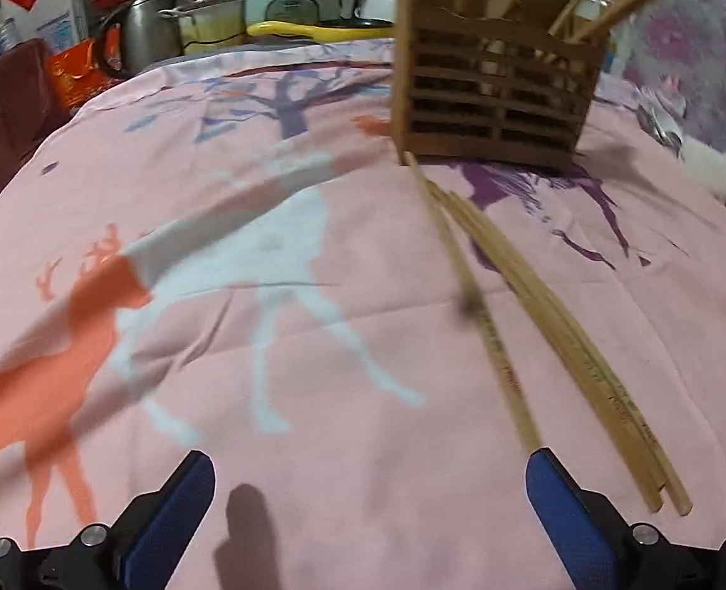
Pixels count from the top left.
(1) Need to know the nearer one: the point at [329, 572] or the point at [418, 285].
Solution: The point at [329, 572].
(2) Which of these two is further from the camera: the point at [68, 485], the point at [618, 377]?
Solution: The point at [618, 377].
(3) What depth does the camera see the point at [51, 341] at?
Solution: Approx. 6 inches.
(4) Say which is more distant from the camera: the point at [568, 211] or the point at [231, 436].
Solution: The point at [568, 211].
